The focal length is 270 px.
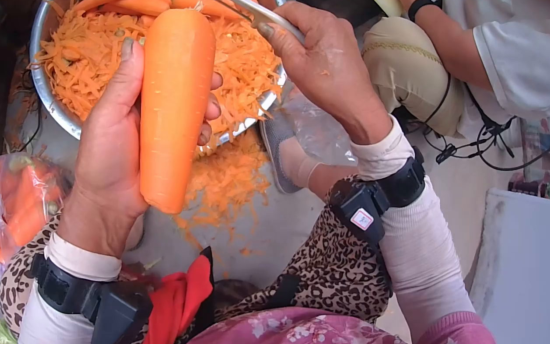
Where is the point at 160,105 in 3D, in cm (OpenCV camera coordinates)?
(-6.7, -4.0, 14.6)

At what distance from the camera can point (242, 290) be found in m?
0.625

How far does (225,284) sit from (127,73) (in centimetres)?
61.2

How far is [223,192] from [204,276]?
28.3 cm

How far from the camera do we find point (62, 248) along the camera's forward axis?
135mm

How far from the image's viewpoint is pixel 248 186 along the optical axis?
67.8 cm

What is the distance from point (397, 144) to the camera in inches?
8.24

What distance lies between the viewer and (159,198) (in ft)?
0.515

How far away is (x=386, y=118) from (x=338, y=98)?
0.147 feet

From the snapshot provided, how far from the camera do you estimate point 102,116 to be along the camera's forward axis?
128 millimetres

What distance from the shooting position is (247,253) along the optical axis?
0.684m

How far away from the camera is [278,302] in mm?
395

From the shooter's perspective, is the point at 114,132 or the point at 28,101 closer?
the point at 114,132

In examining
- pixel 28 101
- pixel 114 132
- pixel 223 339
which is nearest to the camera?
pixel 114 132

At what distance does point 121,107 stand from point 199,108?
4.9cm

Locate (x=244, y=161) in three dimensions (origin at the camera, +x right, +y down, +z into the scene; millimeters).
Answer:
(-74, -25, 656)

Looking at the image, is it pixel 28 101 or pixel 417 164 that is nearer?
pixel 417 164

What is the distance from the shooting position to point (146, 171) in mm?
155

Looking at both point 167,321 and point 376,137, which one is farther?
point 167,321

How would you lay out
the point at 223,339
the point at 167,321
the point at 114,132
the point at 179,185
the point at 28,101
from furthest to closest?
the point at 28,101 → the point at 167,321 → the point at 223,339 → the point at 179,185 → the point at 114,132

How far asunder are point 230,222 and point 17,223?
49.5 cm

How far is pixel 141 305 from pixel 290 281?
12.49 inches

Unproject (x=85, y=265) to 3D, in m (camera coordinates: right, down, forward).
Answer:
(-0.127, 0.066, 0.143)
